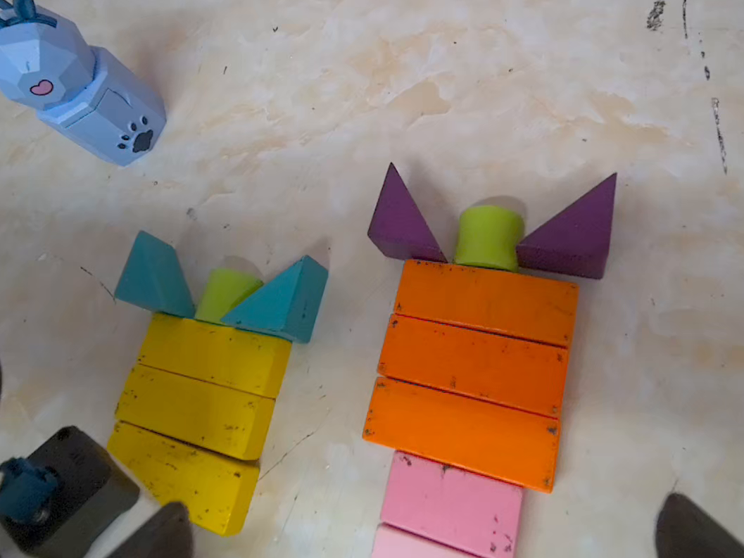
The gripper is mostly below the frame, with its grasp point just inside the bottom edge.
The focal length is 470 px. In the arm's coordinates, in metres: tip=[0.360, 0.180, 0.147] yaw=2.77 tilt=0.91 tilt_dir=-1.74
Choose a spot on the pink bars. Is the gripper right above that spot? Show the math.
Pink bars: pixel (447, 552)
Going straight down, the gripper lands at: (486, 515)
Error right in the picture ≈ -0.017 m
Error up in the picture ≈ -0.013 m
Picture right, in the arm's axes = (cos(yaw), sin(yaw)) = (cos(2.77), sin(2.77)) = (-0.932, 0.363)
Picture up, in the arm's axes = (-sin(yaw), cos(yaw)) = (-0.363, -0.932)
Move = error right × picture right + error up × picture up = -0.017 × (-0.932, 0.363) + (-0.013) × (-0.363, -0.932) = (0.021, 0.006) m
Goal = tip + move = (0.360, 0.180) + (0.021, 0.006) = (0.381, 0.186) m
Length of the move = √(0.021² + 0.006²) = 0.022 m
Lined up (within 0.02 m)? 0.022 ≥ 0.02, so no
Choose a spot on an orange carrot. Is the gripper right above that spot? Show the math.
Orange carrot: pixel (473, 370)
Going straight down, the gripper lands at: (486, 515)
Error right in the picture ≈ -0.003 m
Error up in the picture ≈ 0.058 m
Picture right, in the arm's axes = (cos(yaw), sin(yaw)) = (cos(2.77), sin(2.77)) = (-0.932, 0.363)
Picture up, in the arm's axes = (-sin(yaw), cos(yaw)) = (-0.363, -0.932)
Move = error right × picture right + error up × picture up = -0.003 × (-0.932, 0.363) + 0.058 × (-0.363, -0.932) = (-0.018, -0.055) m
Goal = tip + move = (0.360, 0.180) + (-0.018, -0.055) = (0.342, 0.125) m
Length of the move = √((-0.018)² + (-0.055)²) = 0.058 m
Lined up (within 0.02 m)? 0.058 ≥ 0.02, so no
